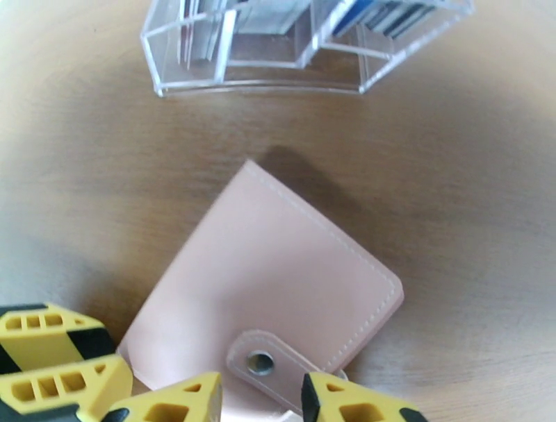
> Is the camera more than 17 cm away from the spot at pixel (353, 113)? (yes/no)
no
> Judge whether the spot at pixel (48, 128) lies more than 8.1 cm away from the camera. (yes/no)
yes
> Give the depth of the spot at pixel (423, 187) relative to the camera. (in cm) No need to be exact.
around 11 cm
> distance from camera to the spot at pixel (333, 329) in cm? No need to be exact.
around 10 cm
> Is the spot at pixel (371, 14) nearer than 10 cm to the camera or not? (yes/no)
yes
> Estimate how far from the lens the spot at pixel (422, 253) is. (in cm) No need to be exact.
around 11 cm
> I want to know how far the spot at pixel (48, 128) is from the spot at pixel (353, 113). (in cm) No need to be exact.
around 18 cm
